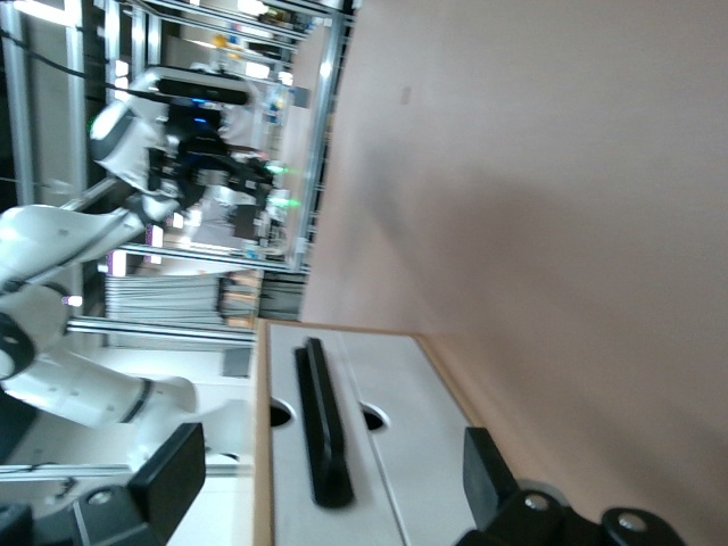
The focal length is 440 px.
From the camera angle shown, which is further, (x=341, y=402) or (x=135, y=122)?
(x=135, y=122)

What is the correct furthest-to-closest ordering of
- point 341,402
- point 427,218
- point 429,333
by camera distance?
point 427,218
point 429,333
point 341,402

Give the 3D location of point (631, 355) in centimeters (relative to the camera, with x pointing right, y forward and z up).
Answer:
(15.9, 26.2, -4.8)

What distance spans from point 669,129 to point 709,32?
0.166 feet

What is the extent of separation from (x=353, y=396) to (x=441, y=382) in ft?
0.357

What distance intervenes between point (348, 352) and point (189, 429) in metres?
0.344

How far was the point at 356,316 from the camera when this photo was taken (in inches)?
35.39

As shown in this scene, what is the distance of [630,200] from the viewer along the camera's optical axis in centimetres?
27.5

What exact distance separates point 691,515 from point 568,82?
301 mm

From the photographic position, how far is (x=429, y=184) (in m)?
0.603

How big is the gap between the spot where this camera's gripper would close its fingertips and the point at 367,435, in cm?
20.9

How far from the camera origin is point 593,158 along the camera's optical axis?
311 millimetres

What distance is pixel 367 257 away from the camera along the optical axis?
871mm

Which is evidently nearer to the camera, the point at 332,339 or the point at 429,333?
the point at 332,339

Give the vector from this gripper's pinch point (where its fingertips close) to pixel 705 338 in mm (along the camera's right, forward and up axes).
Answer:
(182, 57, 28)

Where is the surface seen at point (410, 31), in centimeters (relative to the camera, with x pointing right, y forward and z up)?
(7.6, 76.3, 42.5)

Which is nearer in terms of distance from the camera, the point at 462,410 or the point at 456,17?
the point at 462,410

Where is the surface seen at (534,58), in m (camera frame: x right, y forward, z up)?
(0.151, 0.394, 0.195)

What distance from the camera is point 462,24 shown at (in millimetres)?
554

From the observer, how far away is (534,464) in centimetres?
33.5

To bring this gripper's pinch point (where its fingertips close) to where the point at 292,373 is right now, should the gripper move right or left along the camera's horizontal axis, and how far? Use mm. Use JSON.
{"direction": "left", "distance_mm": 60}

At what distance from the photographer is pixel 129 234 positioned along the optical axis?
686 mm

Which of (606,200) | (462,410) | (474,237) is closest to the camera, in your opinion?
(606,200)

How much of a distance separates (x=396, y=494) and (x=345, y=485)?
0.130 feet

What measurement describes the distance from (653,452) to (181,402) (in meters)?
0.986

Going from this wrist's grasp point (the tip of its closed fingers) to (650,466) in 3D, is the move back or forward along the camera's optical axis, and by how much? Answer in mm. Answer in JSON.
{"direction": "forward", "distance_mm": 78}

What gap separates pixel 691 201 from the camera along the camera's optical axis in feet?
0.777
